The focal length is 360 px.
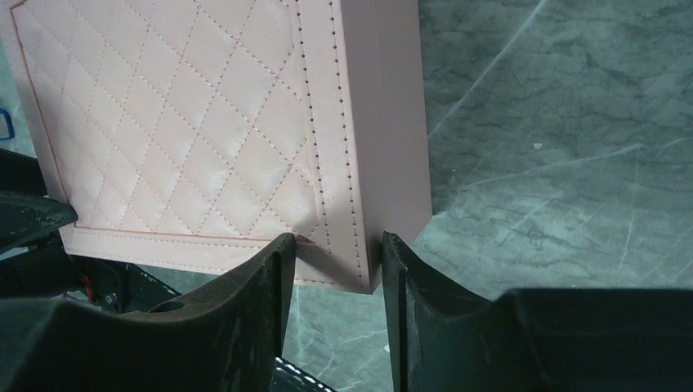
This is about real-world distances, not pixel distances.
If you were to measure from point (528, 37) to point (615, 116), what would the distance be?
6.0cm

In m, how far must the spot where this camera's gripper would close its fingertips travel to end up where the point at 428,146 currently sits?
0.103

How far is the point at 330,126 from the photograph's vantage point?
0.129m

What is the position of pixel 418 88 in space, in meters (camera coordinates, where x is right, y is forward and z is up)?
(0.037, 0.202, 0.060)

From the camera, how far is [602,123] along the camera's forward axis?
181 millimetres

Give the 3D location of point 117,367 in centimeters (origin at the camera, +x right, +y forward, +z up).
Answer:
(-2.7, 4.0, -2.0)

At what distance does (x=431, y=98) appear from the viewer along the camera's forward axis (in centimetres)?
21.4

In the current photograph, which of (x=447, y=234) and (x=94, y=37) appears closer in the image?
(x=94, y=37)

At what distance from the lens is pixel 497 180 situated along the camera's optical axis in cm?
21.0

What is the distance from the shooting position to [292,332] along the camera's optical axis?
1.043ft

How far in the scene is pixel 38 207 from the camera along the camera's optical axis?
8.18 inches

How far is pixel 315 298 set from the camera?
0.295 metres

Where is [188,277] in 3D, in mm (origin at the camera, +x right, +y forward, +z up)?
(-170, 365, -86)

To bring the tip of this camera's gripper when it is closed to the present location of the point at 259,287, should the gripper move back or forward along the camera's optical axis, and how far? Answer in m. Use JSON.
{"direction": "back", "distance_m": 0.057}

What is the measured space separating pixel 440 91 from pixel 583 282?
0.139m

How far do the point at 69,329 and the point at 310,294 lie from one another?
27.4 centimetres

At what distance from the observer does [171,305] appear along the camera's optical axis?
2.91 inches

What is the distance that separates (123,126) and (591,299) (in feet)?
0.682

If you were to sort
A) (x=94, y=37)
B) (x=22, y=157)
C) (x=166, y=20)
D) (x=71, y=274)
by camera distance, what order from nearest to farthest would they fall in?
(x=166, y=20), (x=94, y=37), (x=22, y=157), (x=71, y=274)

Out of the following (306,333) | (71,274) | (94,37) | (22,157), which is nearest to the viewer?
(94,37)

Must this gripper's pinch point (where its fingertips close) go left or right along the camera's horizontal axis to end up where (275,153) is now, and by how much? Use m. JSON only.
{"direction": "left", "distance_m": 0.025}

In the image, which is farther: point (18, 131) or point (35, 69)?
point (18, 131)

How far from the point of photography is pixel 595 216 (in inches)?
7.59

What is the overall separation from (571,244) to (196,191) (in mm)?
205

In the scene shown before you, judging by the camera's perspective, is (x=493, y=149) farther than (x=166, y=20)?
Yes

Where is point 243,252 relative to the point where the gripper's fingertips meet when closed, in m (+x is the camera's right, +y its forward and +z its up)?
(-0.045, 0.015, -0.008)

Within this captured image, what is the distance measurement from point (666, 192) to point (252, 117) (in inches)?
8.03
